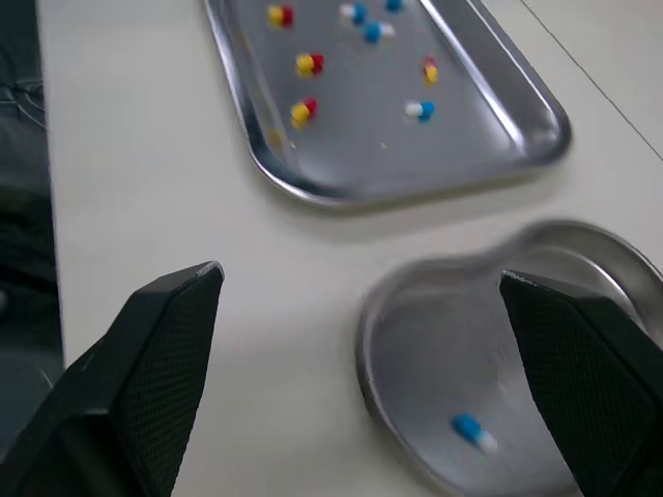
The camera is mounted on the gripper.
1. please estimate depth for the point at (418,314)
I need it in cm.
approx. 18.9 cm
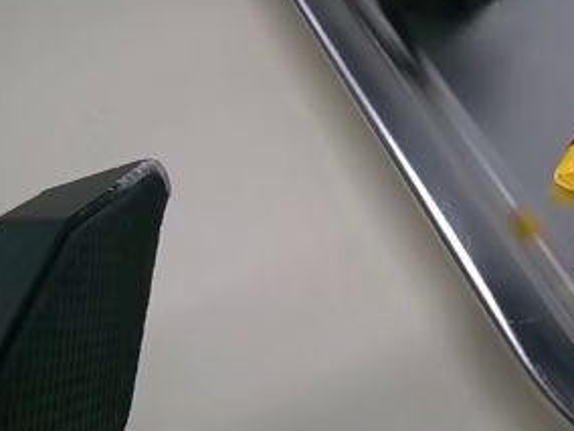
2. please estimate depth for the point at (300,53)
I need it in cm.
approx. 20.2 cm
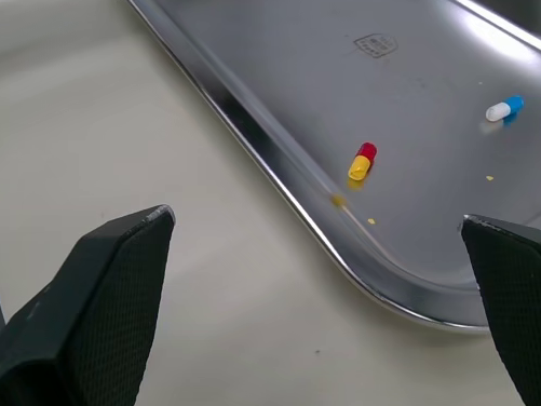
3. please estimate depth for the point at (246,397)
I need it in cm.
approx. 12.5 cm
